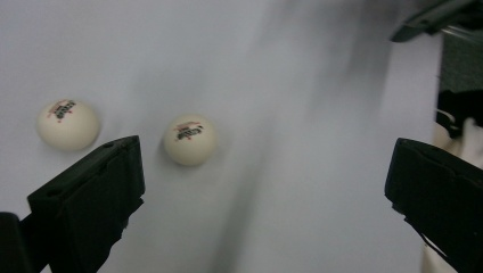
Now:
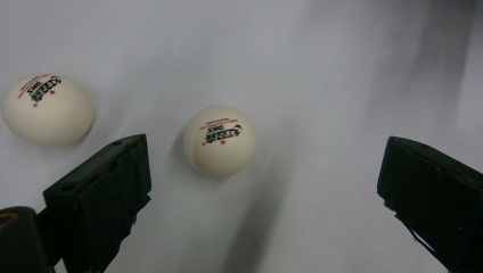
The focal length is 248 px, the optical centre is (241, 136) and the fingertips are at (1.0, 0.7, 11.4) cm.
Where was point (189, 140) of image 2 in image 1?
[167, 139]
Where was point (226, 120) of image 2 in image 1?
[191, 122]
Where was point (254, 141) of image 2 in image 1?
[215, 137]
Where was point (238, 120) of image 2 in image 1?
[201, 122]
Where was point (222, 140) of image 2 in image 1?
[188, 137]
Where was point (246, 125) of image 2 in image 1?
[208, 126]
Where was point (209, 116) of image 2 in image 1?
[179, 120]
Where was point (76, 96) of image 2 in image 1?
[87, 114]
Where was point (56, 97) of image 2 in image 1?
[73, 115]
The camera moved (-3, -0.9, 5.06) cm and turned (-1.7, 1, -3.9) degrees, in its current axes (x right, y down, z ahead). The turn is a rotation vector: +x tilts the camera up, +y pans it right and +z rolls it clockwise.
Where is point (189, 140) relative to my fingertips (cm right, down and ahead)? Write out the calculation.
Match in image 1: (167, 139)
Lens distortion: small
With the camera's turn undone = (167, 139) rotated by (1.7, -1, 3.9) degrees = (162, 126)
Parallax in x = 162 - 189 = -27 px
Pixels from centre = 162 - 241 = -79 px
Depth = (focal length × move right - pixels from centre × move ahead) / parallax = (248 × (-3) - (-79) × 5.06) / (-27) = (-744 - (-399.74)) / (-27) = -344.26 / (-27) = 12.8 cm
Right of the camera = (x - centre x) × depth / focal length = (189 - 241) × 12.8 / 248 = -2.7 cm
Down from the camera = (y - centre y) × depth / focal length = (140 - 136) × 12.8 / 248 = 0.2 cm
Offset = (right, down, depth) - fingertips = (-2.7, 0.2, 12.8) - (1.0, 0.7, 11.4) = (-3.7, -0.5, 1.4) cm
If I closed now, would that point be between the fingertips? maybe
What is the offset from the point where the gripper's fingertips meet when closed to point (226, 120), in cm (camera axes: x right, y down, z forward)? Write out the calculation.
Match in image 1: (191, 122)
Lens distortion: small
With the camera's turn undone = (191, 122) rotated by (1.7, -1, 3.9) degrees = (188, 111)
Parallax in x = 188 - 226 = -38 px
Pixels from centre = 188 - 241 = -53 px
Depth = (focal length × move right - pixels from centre × move ahead) / parallax = (248 × (-3) - (-53) × 5.06) / (-38) = (-744 - (-268.18)) / (-38) = -475.82 / (-38) = 12.5 cm
Right of the camera = (x - centre x) × depth / focal length = (226 - 241) × 12.5 / 248 = -0.8 cm
Down from the camera = (y - centre y) × depth / focal length = (120 - 136) × 12.5 / 248 = -0.8 cm
Offset = (right, down, depth) - fingertips = (-0.8, -0.8, 12.5) - (1.0, 0.7, 11.4) = (-1.8, -1.5, 1.1) cm
If I closed now, would that point be between the fingertips? no
